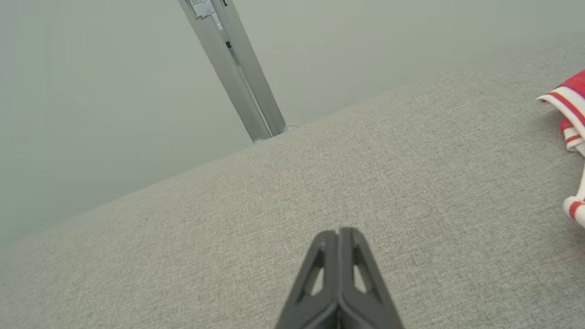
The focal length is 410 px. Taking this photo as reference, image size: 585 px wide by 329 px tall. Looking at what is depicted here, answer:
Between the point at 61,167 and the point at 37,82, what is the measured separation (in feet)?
0.520

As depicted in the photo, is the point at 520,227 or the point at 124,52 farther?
the point at 124,52

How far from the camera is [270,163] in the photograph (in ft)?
1.308

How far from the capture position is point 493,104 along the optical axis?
0.339m

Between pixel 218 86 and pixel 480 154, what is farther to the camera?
pixel 218 86

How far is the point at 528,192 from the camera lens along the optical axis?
237mm

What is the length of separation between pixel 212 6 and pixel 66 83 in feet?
0.920

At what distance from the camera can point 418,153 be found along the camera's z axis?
1.027 ft

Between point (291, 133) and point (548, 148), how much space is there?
262mm

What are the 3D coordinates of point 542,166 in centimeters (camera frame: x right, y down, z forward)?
(15.9, 0.1, 25.2)

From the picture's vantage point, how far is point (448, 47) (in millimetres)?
745

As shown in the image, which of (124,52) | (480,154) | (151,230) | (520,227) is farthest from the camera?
(124,52)

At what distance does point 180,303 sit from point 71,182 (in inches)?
25.33

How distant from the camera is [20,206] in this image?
0.824m

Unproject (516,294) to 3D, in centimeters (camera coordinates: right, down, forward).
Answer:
(10.9, 6.3, 18.7)

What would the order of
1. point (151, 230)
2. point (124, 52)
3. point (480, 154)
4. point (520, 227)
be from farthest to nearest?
point (124, 52)
point (151, 230)
point (480, 154)
point (520, 227)

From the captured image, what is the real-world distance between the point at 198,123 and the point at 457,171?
1.903 feet

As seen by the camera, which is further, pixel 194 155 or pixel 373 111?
pixel 194 155

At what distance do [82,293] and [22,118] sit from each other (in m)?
0.551

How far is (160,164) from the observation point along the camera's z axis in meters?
0.805

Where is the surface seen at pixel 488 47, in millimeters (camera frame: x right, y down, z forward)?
(355, -212, 745)

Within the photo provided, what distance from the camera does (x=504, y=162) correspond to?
0.877ft

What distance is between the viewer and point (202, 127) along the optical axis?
2.564ft
